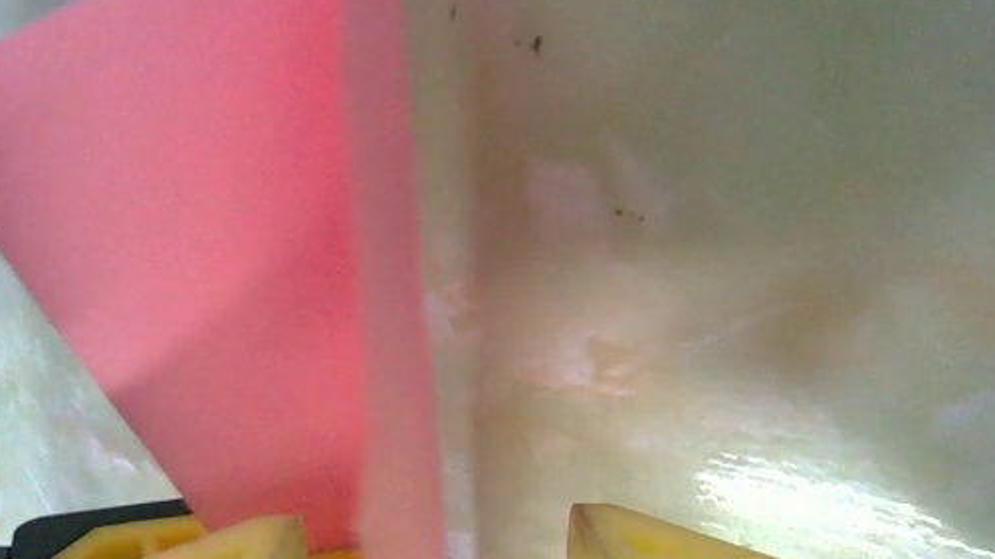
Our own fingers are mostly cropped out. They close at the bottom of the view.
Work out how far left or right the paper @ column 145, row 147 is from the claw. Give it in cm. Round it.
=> Something like 4cm to the left.
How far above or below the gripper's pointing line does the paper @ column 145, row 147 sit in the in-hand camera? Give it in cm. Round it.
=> Roughly 4cm up.
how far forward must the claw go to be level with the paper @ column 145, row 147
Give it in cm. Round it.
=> That'd be 4cm.
